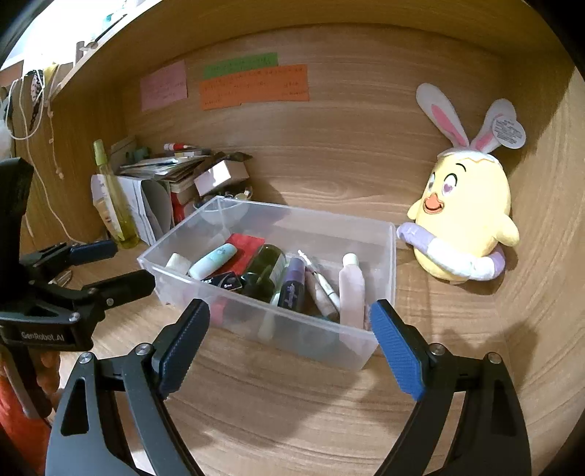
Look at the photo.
Of the pair point (x=443, y=324) and point (x=239, y=298), the one farther out is point (x=443, y=324).
As for point (x=302, y=363) and point (x=287, y=163), the farther away is point (x=287, y=163).
The z-distance from the camera to point (x=298, y=82) is 293 mm.
